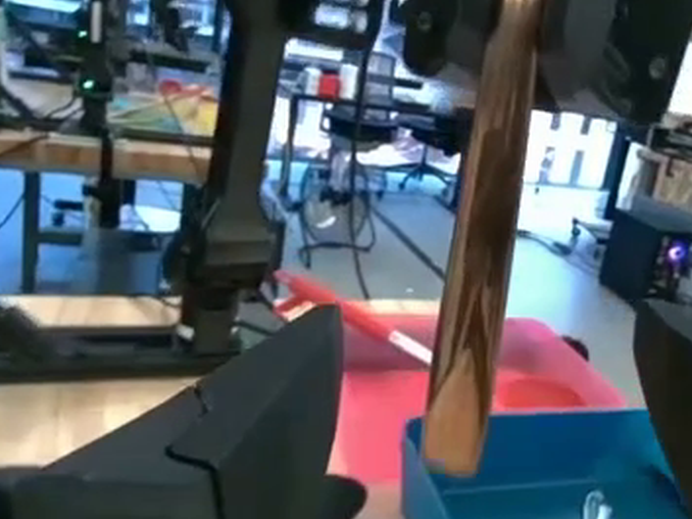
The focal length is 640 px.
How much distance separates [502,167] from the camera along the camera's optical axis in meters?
0.132

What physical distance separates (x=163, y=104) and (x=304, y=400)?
185.5 cm

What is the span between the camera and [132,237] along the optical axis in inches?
113.87

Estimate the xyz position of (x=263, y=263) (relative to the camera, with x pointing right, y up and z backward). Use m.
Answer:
(-0.074, -0.003, -0.615)

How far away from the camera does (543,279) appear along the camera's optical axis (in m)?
3.645

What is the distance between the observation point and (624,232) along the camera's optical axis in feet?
11.223

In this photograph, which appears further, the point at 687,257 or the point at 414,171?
the point at 414,171

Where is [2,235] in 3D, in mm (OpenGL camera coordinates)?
(-1345, 100, -2752)

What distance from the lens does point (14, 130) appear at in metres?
1.506

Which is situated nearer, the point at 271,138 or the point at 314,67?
the point at 271,138

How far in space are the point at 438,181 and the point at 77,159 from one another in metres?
3.892

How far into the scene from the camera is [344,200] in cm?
380.9

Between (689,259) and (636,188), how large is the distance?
25.93 inches

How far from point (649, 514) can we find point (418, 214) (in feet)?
13.293

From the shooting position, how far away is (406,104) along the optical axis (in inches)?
175.29

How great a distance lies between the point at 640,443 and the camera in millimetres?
542

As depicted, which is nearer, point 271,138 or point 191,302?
point 271,138
